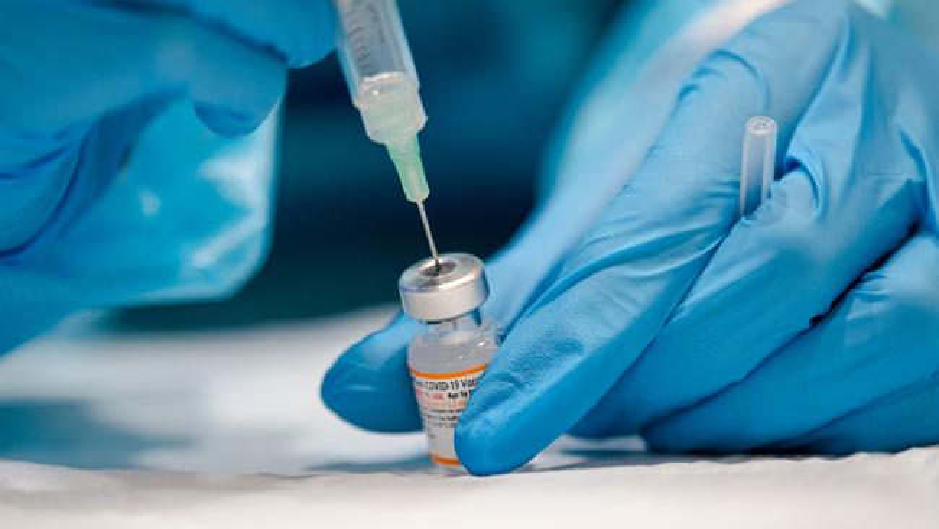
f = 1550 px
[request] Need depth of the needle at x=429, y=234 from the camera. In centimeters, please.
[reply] I'd say 25.6cm.
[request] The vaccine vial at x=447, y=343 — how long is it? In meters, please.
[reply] It comes to about 0.034m.
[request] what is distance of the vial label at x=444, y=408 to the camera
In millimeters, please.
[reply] Approximately 249mm.
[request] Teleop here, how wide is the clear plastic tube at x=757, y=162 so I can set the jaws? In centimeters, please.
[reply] Something like 0.5cm.
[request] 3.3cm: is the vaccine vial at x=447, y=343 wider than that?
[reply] no
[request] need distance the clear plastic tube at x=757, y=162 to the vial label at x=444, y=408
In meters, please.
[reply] Around 0.065m.
